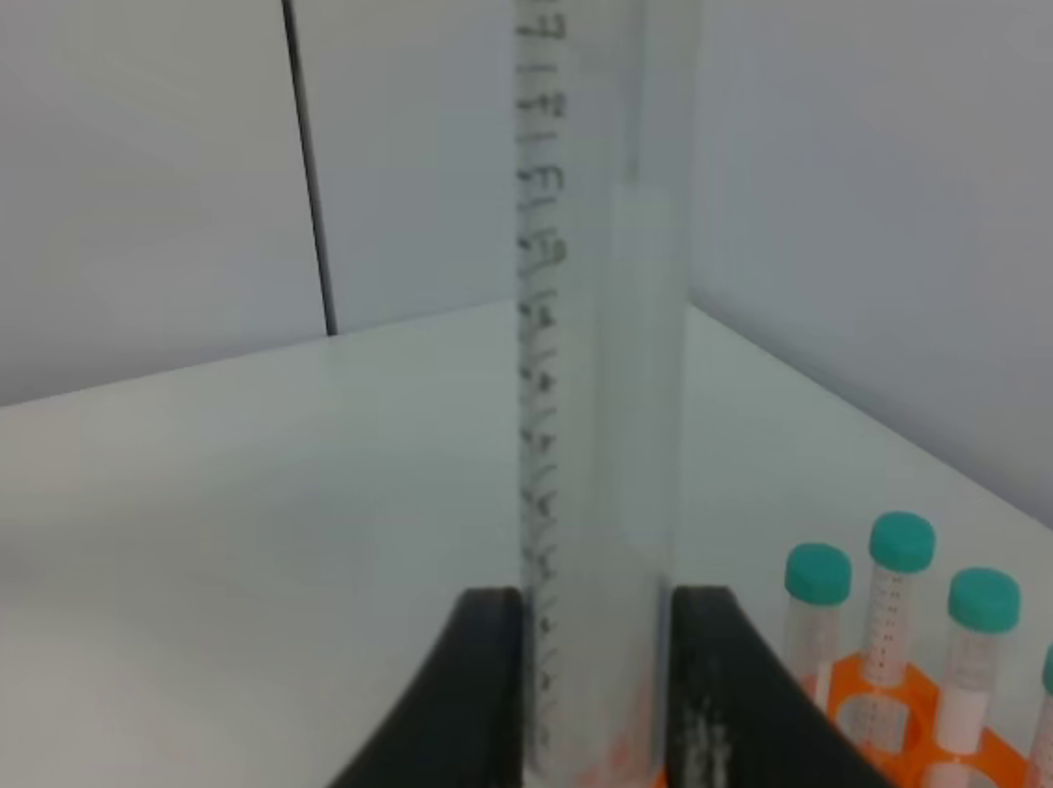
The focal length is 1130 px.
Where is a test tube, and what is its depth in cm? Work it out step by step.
Location: (820, 567)
Edges: (785, 627), (839, 627)
Size in the image = 839 - 785 = 54 px
Physical size ≈ 1.8 cm
Depth = focal length · physical size / size in the image = 1130 · 1.8 / 54 = 37.7 cm
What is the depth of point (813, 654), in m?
0.382
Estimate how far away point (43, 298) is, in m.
0.702
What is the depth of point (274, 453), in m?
0.662
